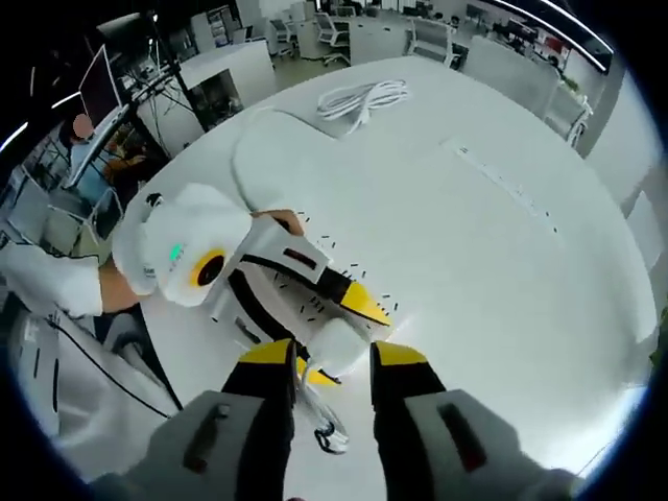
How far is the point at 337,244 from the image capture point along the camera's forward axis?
0.789ft

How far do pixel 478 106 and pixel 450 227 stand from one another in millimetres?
452

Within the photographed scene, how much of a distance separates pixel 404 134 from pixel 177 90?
1.72 m

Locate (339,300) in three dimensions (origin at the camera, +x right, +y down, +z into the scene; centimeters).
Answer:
(0.5, 3.7, 15.9)

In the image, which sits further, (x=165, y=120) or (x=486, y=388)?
(x=165, y=120)

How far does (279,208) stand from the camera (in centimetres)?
29.1

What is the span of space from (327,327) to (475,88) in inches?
32.57

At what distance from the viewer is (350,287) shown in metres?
0.16

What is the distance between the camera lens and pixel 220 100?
1.53m

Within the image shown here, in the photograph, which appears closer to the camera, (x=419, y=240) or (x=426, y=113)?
(x=419, y=240)

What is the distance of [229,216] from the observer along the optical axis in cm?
12.4

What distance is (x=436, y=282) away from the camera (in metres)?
0.23

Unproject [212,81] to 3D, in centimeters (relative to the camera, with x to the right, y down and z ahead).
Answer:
(-107.5, -149.2, 131.6)

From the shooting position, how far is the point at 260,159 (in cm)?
34.5

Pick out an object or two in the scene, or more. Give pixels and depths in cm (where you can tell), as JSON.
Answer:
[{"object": "power strip", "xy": [339, 347], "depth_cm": 14.0}, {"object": "desk", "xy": [501, 271], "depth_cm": 21.9}, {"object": "coiled white cord", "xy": [365, 96]}, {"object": "narrow slotted strip", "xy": [501, 183], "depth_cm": 28.1}]

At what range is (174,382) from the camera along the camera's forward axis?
192mm

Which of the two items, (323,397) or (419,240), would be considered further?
(419,240)

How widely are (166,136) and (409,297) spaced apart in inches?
77.34
